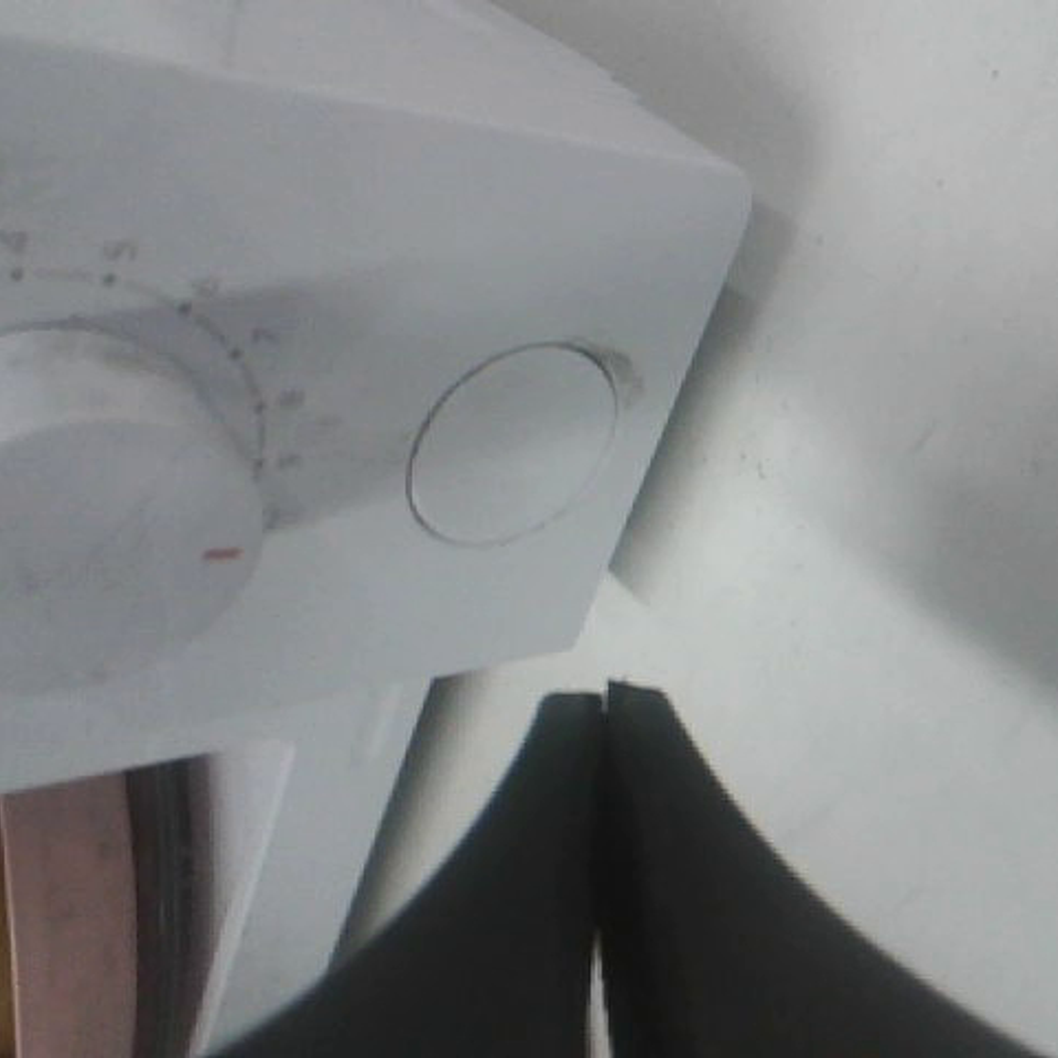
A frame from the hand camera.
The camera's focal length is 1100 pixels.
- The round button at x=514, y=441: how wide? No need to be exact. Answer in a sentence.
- The real width of the round button at x=514, y=441 is roughly 4 cm.
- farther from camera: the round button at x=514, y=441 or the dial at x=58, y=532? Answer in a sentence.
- Given the round button at x=514, y=441 and the dial at x=58, y=532, the farther one from the lens is the round button.
